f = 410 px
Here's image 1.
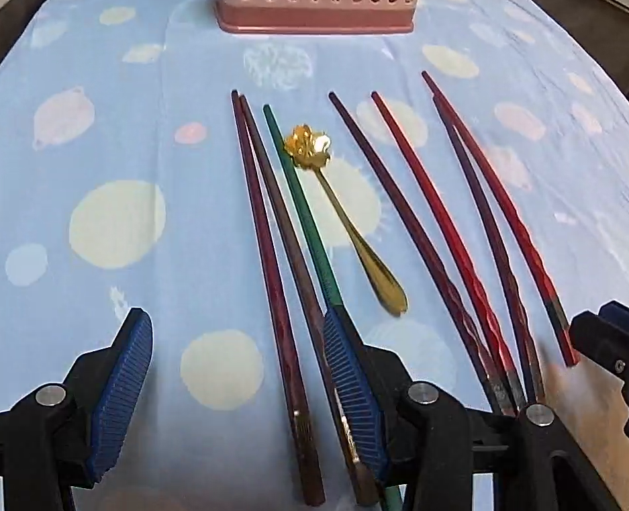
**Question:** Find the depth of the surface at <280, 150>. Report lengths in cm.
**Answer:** 23.1 cm

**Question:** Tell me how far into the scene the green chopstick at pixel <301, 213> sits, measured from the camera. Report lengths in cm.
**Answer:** 20.8 cm

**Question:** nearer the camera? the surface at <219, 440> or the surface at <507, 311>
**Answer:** the surface at <219, 440>

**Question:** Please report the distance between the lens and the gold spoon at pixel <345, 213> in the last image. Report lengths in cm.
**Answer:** 21.7 cm

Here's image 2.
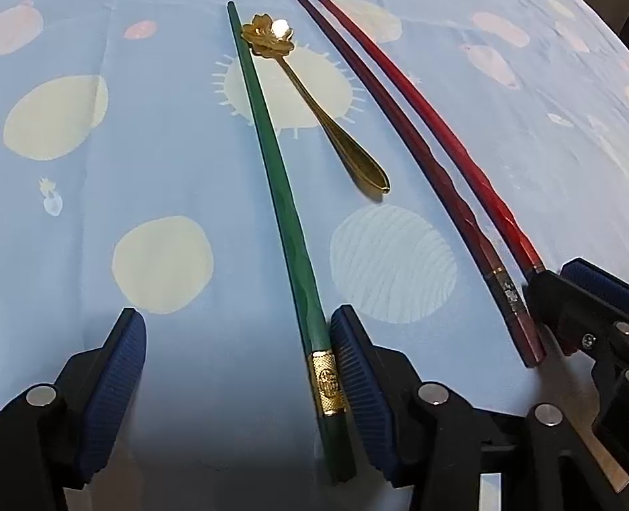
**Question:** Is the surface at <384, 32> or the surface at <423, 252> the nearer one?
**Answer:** the surface at <423, 252>

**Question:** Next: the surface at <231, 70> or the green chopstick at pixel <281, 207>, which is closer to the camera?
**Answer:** the green chopstick at pixel <281, 207>

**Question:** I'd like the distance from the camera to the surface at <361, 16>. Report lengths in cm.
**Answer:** 22.4 cm

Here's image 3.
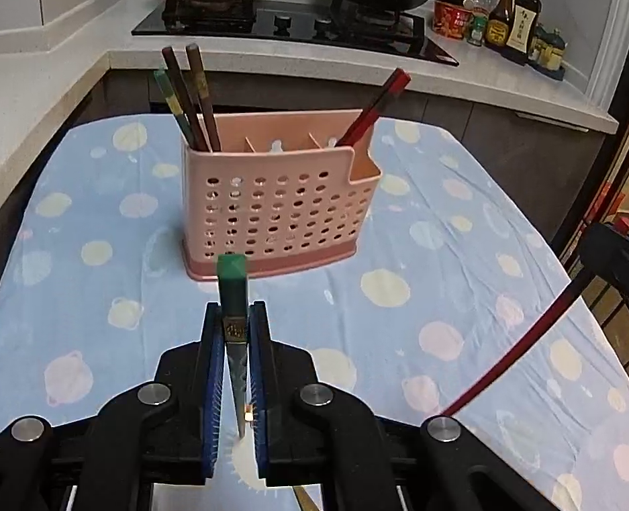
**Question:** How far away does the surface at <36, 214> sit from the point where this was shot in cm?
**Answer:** 39.9 cm

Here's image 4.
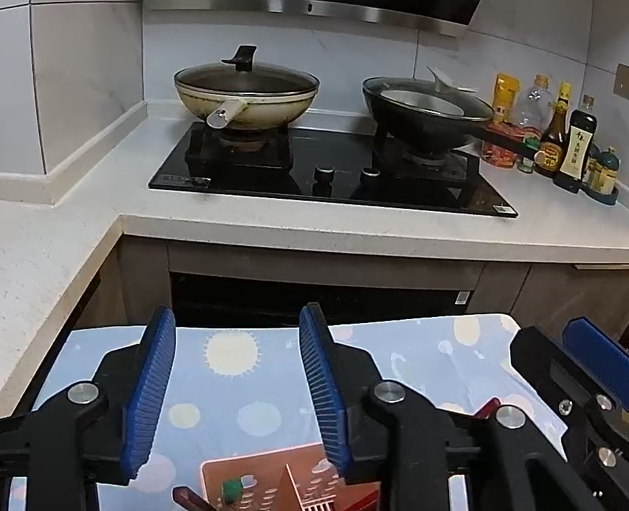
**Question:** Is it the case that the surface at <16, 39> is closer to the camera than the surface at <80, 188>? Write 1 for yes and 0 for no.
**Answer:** 1

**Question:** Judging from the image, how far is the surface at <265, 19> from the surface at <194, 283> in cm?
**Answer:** 75.0 cm

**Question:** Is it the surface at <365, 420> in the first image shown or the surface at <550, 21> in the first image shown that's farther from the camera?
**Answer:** the surface at <550, 21> in the first image shown

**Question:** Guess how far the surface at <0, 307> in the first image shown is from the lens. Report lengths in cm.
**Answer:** 15.3 cm

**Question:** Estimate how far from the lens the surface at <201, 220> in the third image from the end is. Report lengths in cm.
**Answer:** 13.9 cm

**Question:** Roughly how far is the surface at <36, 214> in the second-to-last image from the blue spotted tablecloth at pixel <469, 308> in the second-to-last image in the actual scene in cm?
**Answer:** 50.3 cm

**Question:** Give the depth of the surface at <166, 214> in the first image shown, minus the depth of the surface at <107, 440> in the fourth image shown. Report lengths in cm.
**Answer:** 12.8 cm

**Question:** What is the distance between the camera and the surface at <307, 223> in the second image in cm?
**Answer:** 14.7 cm

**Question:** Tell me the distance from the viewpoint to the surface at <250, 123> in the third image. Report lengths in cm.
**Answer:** 35.4 cm

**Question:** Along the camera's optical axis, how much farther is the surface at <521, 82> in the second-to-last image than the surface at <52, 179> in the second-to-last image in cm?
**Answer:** 47.4 cm

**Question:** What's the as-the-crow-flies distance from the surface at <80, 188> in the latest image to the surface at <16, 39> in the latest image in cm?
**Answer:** 31.6 cm

